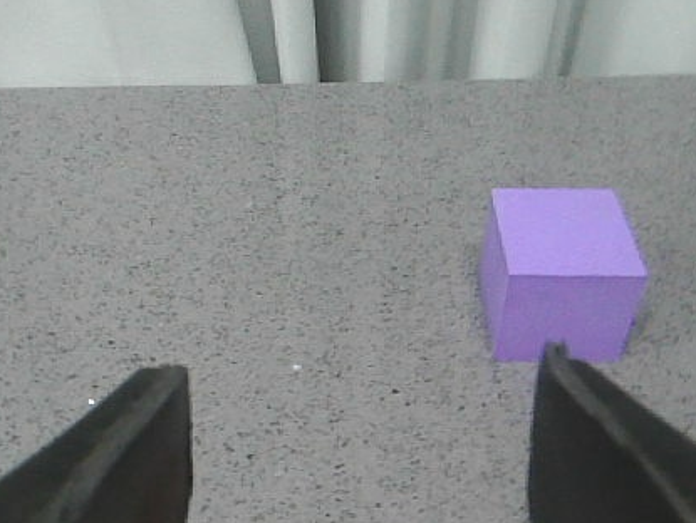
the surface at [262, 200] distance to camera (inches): 19.3
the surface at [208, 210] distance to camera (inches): 19.0
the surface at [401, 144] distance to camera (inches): 20.9
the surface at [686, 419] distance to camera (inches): 14.8
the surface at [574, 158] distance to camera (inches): 20.5
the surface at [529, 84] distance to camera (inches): 23.0
